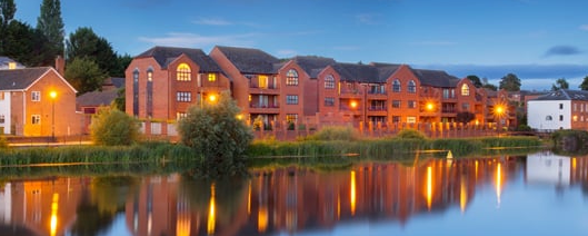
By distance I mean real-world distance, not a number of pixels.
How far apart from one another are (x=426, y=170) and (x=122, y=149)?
19.9 m

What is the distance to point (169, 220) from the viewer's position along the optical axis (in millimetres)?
25405

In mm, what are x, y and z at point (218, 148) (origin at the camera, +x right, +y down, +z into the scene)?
(-5322, 2150, 51976)

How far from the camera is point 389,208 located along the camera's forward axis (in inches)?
1168

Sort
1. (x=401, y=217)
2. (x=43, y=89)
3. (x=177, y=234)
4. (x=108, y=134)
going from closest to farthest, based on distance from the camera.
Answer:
(x=177, y=234) → (x=401, y=217) → (x=108, y=134) → (x=43, y=89)

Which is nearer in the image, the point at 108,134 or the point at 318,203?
the point at 318,203

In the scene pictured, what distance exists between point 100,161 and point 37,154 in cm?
408

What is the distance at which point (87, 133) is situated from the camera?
68329mm

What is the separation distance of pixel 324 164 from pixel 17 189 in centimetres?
2438

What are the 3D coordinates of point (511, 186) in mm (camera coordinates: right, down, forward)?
(11399, 3589, 39412)

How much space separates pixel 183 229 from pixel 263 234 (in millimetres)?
2632

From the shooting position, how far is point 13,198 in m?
29.7

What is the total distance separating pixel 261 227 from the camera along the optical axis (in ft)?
80.2

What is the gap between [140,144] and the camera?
51.2 m

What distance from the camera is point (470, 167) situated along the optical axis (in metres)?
51.9

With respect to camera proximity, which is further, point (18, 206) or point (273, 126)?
point (273, 126)

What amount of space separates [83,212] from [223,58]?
168 feet

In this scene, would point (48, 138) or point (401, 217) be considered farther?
point (48, 138)

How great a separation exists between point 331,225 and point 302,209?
3.66m

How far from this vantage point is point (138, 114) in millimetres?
71839

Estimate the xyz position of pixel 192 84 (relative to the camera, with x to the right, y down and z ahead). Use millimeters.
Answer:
(-9685, -3251, 70692)

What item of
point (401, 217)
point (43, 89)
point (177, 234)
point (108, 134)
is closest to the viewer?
point (177, 234)

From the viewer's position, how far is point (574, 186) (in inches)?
1591
